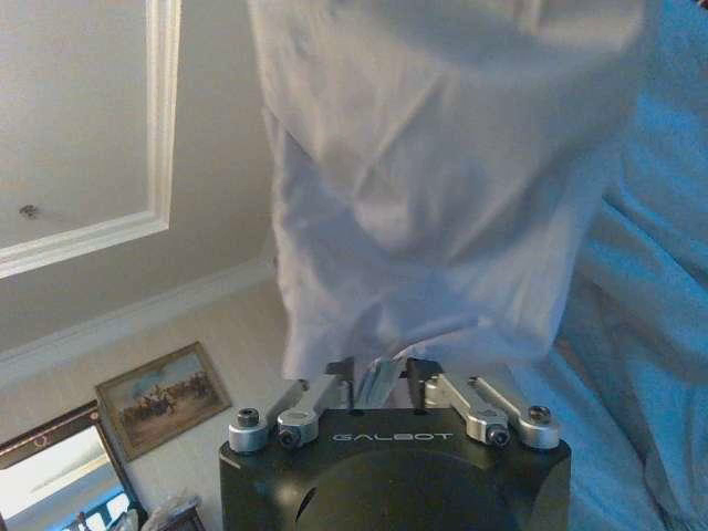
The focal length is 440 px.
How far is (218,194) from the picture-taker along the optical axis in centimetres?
302.7

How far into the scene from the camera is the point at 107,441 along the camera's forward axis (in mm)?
3022

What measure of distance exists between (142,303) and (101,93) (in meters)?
2.046

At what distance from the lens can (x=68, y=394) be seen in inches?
122.63

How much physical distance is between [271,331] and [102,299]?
138.9 cm

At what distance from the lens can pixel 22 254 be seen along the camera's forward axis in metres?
2.517

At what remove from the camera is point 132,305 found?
3583mm

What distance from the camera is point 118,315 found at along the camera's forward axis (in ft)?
11.560

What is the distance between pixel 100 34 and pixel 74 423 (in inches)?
99.89

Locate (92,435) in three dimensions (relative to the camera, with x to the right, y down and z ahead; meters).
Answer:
(-1.849, 1.150, 3.015)

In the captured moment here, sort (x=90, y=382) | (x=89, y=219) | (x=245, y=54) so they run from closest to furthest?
(x=245, y=54), (x=89, y=219), (x=90, y=382)

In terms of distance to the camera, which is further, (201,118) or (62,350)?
(62,350)

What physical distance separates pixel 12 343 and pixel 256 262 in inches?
78.09

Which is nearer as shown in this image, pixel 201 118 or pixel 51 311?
pixel 201 118

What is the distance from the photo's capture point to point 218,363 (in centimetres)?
363.8

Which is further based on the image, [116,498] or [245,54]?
[116,498]

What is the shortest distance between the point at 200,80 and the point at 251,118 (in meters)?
0.473

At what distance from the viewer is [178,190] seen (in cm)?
275.5

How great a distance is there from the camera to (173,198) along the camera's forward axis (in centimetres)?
277.8

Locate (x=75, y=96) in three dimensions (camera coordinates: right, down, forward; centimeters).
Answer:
(-128.7, -79.8, 197.4)

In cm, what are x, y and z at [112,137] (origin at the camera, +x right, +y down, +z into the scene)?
(-128.5, -70.1, 227.0)

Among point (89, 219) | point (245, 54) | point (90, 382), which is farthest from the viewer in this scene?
point (90, 382)

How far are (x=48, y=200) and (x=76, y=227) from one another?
0.317 metres
